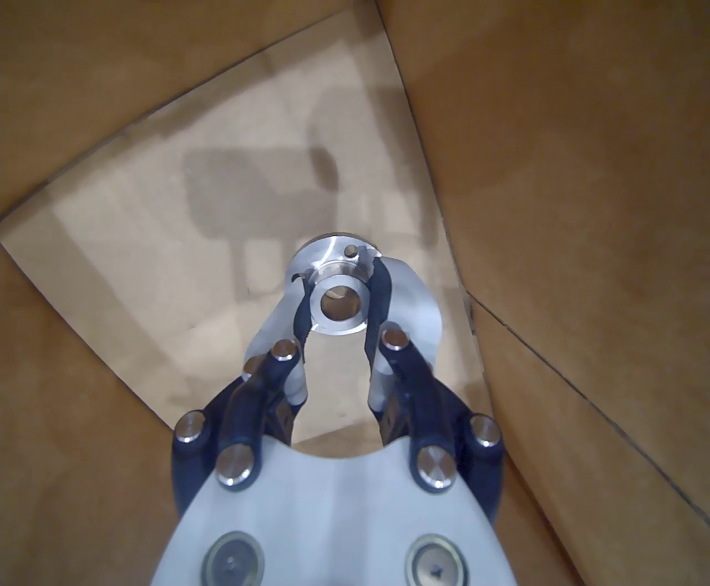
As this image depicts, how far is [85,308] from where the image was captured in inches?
5.60

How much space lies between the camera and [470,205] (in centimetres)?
10.1

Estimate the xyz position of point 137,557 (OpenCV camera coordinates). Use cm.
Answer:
(-11.2, 14.8, 12.9)

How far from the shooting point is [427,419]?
0.07 m

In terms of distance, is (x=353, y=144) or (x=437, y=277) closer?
(x=353, y=144)

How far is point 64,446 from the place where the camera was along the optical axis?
12.2 cm

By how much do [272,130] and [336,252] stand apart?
6.0cm

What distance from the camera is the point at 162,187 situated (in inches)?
4.68

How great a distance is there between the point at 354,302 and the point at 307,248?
35 millimetres

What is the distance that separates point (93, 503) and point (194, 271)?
0.425 ft

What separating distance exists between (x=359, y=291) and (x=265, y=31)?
0.10m

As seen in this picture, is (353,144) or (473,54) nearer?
(473,54)

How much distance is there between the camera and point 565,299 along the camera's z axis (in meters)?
0.07

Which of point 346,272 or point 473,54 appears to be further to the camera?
point 346,272

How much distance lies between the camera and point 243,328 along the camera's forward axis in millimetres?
152

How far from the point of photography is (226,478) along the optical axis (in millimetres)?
55

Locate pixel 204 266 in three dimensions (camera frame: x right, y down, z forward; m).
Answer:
(-0.072, -0.010, 0.136)
